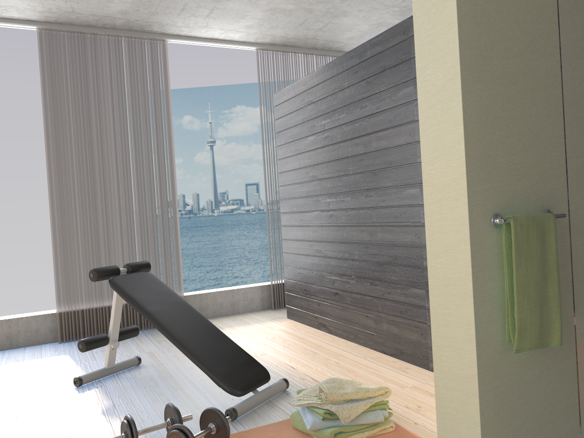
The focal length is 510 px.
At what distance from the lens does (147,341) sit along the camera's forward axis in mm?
4274

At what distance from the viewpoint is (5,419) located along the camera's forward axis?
272 cm

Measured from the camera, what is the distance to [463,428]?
64.3 inches

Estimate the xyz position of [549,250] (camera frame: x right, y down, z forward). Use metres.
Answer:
(0.83, 0.10, 1.63)

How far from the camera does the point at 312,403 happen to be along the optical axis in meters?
2.27

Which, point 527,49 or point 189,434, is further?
point 189,434

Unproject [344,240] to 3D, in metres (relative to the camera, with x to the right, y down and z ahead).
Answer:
(0.40, 0.17, 3.84)

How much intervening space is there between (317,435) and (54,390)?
1.85m

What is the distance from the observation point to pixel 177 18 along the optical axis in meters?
4.42

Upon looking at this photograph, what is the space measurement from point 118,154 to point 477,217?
12.4 ft

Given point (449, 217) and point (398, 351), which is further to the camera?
point (398, 351)

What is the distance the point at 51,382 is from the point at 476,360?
283cm

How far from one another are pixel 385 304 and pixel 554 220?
1.89 m

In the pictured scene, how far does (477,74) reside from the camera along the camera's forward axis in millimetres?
1582

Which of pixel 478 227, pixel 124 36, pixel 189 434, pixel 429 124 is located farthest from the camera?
pixel 124 36

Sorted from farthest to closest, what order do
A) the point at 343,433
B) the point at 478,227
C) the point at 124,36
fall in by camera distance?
the point at 124,36
the point at 343,433
the point at 478,227

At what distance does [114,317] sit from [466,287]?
2448 mm

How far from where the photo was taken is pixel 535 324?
1.59 metres

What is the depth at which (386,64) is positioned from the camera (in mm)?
3261

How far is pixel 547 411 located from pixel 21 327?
412 centimetres

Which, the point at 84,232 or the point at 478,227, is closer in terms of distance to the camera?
the point at 478,227

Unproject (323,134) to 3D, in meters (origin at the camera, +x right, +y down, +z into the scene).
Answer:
(0.25, -0.67, 4.03)

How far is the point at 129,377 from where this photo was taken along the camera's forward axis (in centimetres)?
331
